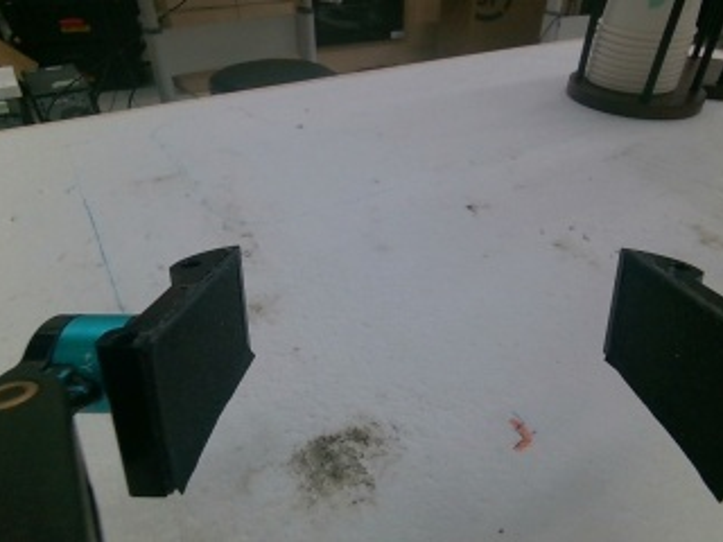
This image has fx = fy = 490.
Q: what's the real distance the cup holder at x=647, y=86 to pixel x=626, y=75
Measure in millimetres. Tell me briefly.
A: A string stretched from the cup holder at x=647, y=86 to pixel x=626, y=75 would measure 21 mm.
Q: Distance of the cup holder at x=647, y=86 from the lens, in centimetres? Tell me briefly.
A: The z-distance from the camera to the cup holder at x=647, y=86 is 35.6 cm.
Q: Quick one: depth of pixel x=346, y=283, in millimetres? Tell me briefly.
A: In this image, the depth of pixel x=346, y=283 is roughly 208 mm.
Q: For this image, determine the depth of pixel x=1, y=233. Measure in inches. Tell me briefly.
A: Pixel x=1, y=233 has a depth from the camera of 9.5 in.
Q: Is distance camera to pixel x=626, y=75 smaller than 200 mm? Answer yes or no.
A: No
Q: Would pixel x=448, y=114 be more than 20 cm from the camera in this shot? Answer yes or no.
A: Yes
